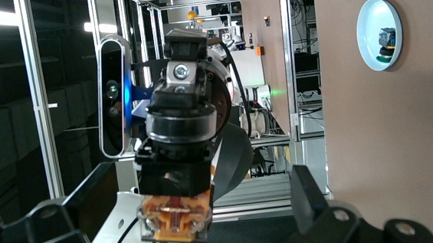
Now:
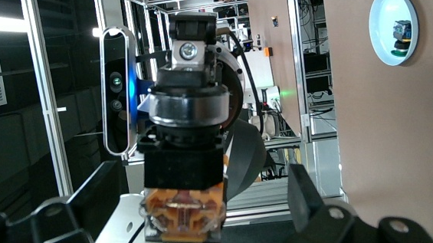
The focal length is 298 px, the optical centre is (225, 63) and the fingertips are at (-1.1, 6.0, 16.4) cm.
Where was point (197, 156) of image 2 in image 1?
[187, 168]
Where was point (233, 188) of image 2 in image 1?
[221, 187]
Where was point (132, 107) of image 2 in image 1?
[127, 113]
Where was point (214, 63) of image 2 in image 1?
[205, 80]
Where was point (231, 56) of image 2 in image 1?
[221, 65]
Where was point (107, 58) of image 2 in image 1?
[104, 67]
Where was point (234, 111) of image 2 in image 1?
[223, 118]
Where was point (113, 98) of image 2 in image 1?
[108, 104]
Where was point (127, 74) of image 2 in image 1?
[123, 83]
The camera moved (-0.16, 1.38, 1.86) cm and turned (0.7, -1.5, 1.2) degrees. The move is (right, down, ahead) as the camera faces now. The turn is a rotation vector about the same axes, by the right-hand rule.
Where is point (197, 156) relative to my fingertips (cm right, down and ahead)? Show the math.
In image 1: (187, 168)
Lens distortion: small
With the camera's turn undone = (187, 168) rotated by (-0.7, 1.5, -1.2) degrees = (197, 172)
Shift in y = 172 - 156 = 16 px
Pixels from centre = 172 - 63 = 109 px
Depth = (focal length × move down - pixels from centre × move ahead) / shift = (298 × 1.38 - 109 × 1.86) / 16 = (411.24 - 202.74) / 16 = 208.5 / 16 = 13.0 cm
Right of the camera = (x - centre x) × depth / focal length = (197 - 225) × 13.0 / 298 = -1.2 cm
Down from the camera = (y - centre y) × depth / focal length = (156 - 63) × 13.0 / 298 = 4.1 cm
Offset = (right, down, depth) - fingertips = (-1.2, 4.1, 13.0) - (-1.1, 6.0, 16.4) = (-0.1, -1.9, -3.4) cm
Between the fingers? no
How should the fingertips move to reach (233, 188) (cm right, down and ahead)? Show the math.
In image 1: (221, 187)
Lens distortion: small
With the camera's turn undone = (221, 187) rotated by (-0.7, 1.5, -1.2) degrees = (231, 191)
Shift in y = 191 - 188 = 3 px, too small to triangulate
Depth ≈ 37.8 cm
Right of the camera = (x - centre x) × depth / focal length = (233 - 225) × 37.8 / 298 = 1.0 cm
Down from the camera = (y - centre y) × depth / focal length = (188 - 63) × 37.8 / 298 = 15.9 cm
Offset = (right, down, depth) - fingertips = (1.0, 15.9, 37.8) - (-1.1, 6.0, 16.4) = (2.1, 9.9, 21.4) cm
Between the fingers? no
